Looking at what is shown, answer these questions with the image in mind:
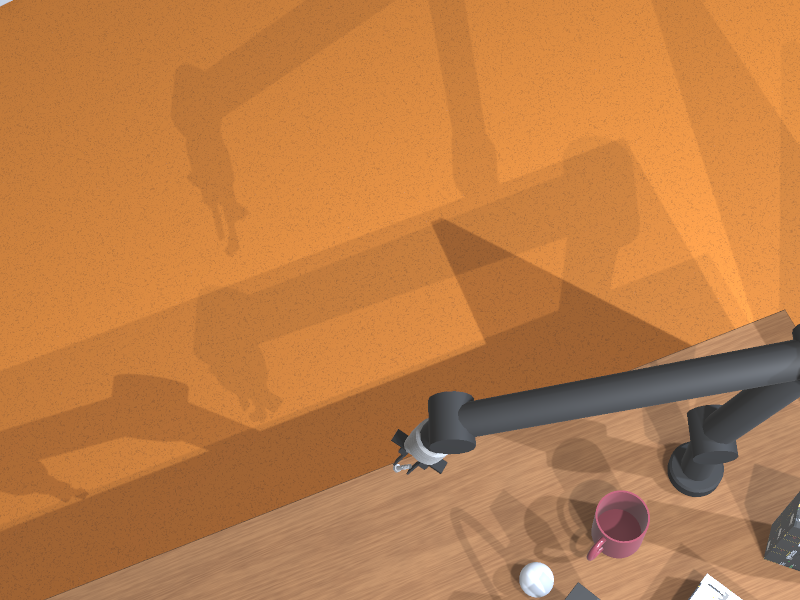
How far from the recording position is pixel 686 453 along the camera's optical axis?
1.77 meters

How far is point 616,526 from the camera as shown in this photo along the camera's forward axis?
1.82m

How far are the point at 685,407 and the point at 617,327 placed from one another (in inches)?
29.62

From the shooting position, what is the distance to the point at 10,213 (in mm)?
2978

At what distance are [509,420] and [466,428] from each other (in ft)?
0.22

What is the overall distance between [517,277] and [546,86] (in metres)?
0.60

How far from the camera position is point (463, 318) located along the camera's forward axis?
270.2cm

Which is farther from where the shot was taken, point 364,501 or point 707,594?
point 364,501

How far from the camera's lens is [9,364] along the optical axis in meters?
2.77

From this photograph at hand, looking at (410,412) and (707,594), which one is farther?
(410,412)

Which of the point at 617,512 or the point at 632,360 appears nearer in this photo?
the point at 617,512

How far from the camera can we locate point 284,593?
1.83 m

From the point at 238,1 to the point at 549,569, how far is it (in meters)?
2.12

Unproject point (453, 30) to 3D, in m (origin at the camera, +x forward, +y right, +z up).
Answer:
(3.109, 0.155, 0.780)

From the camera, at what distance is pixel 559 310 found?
268.6 centimetres

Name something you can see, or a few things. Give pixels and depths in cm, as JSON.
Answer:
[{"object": "mug", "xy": [619, 524], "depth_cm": 182.5}]

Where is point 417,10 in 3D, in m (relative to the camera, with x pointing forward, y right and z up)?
(3.155, 0.051, 0.850)

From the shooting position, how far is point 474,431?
157.0 centimetres
